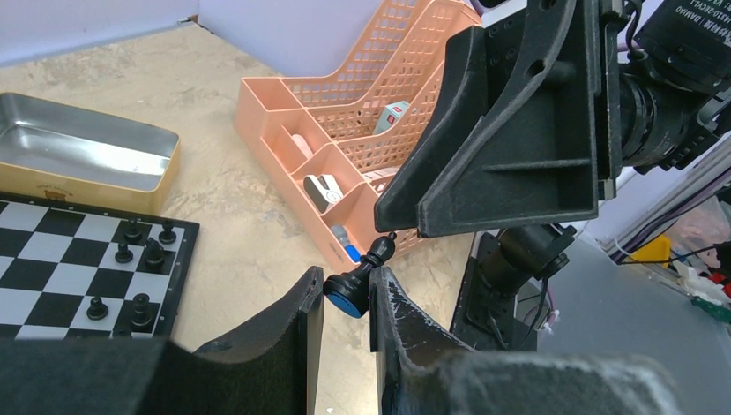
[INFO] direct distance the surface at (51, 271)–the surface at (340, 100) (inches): 19.7
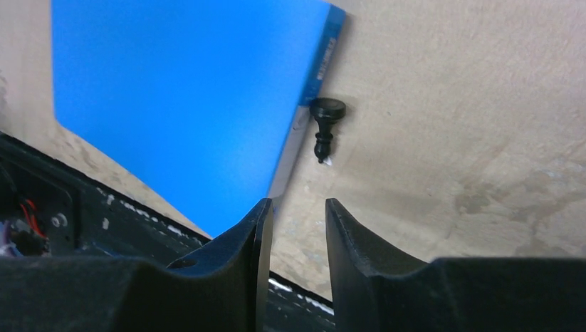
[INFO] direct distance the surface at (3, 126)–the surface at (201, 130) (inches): 10.7
